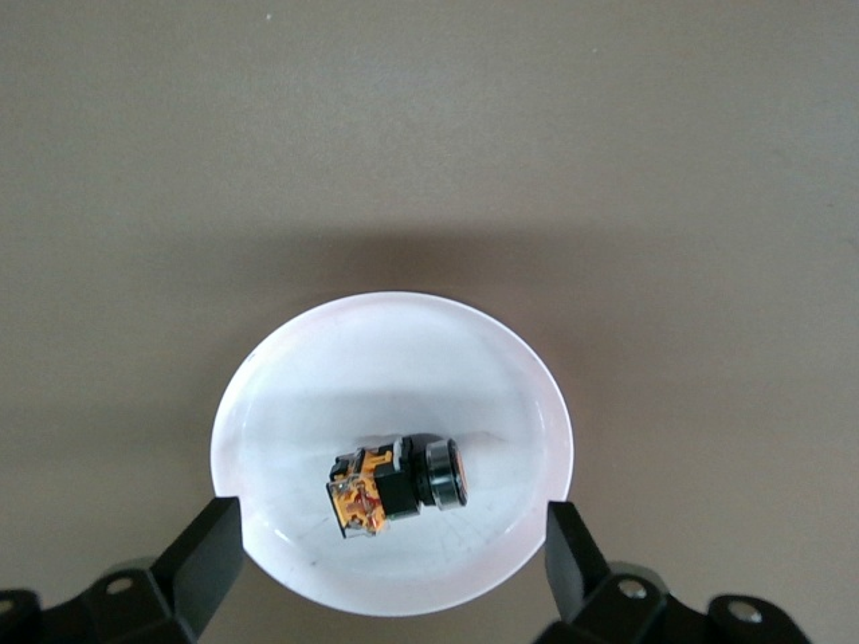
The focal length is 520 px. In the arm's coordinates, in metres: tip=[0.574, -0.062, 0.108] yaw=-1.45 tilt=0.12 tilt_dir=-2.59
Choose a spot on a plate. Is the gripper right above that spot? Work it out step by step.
Plate: pixel (368, 369)
Going straight down, the gripper lands at: (398, 390)
Offset right in the picture ≈ -0.015 m
Offset up in the picture ≈ 0.013 m
Picture right, in the arm's axes = (cos(yaw), sin(yaw)) = (cos(-1.45), sin(-1.45)) = (0.121, -0.993)
Picture up, in the arm's axes = (-sin(yaw), cos(yaw)) = (0.993, 0.121)
Move = offset right × picture right + offset up × picture up = -0.015 × (0.121, -0.993) + 0.013 × (0.993, 0.121) = (0.011, 0.016) m
New position = tip + move = (0.574, -0.062) + (0.011, 0.016) = (0.585, -0.046) m
Distance to move = √(0.011² + 0.016²) = 0.019 m
Lined up (within 0.02 m)? 0.019 < 0.02, so yes
